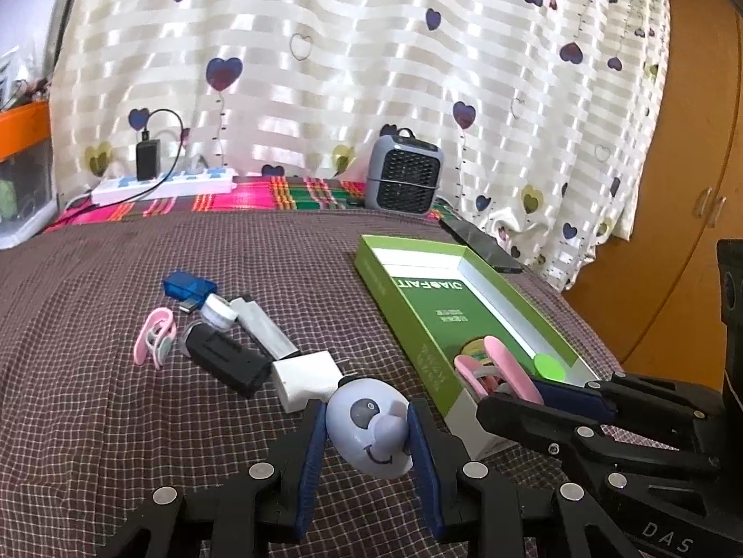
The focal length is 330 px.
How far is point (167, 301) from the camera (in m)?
0.244
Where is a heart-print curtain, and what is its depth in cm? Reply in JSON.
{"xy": [365, 71], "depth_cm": 46.8}
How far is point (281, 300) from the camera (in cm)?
27.6
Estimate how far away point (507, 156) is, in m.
0.642
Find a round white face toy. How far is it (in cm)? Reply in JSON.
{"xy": [370, 430], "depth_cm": 11.3}
